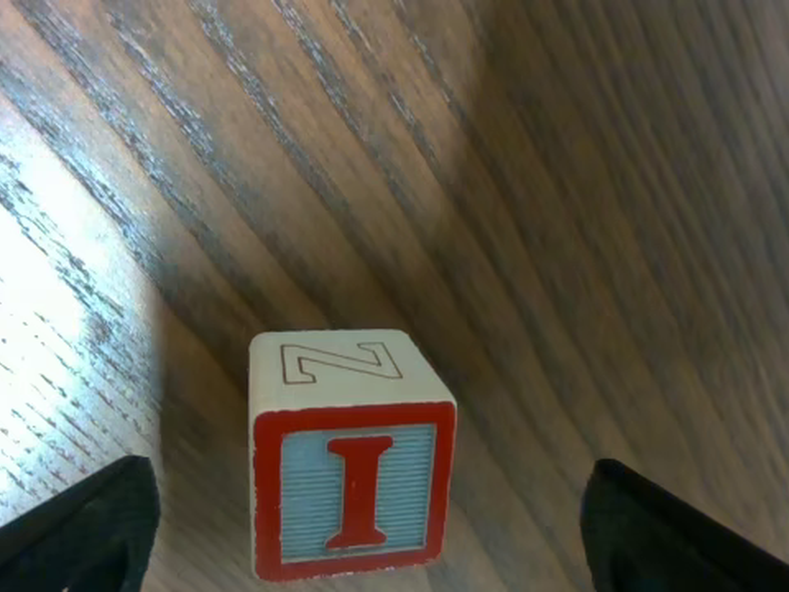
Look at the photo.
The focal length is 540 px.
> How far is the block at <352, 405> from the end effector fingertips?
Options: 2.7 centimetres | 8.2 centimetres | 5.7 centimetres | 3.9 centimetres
2.7 centimetres
